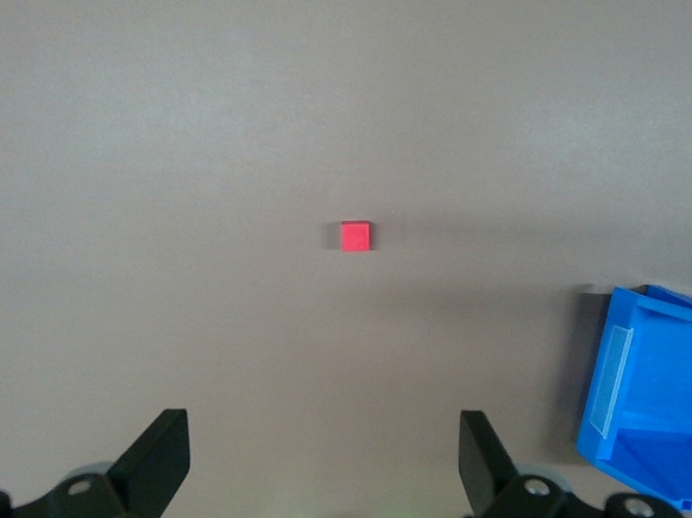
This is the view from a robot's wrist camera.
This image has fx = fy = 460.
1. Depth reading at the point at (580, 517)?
Roughly 10.0 cm
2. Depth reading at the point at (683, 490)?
Roughly 56.7 cm
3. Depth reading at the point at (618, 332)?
Roughly 59.3 cm
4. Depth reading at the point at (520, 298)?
Roughly 63.7 cm
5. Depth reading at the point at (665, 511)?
Roughly 9.3 cm
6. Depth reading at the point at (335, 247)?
Roughly 62.6 cm
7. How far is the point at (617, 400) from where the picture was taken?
Roughly 58.9 cm
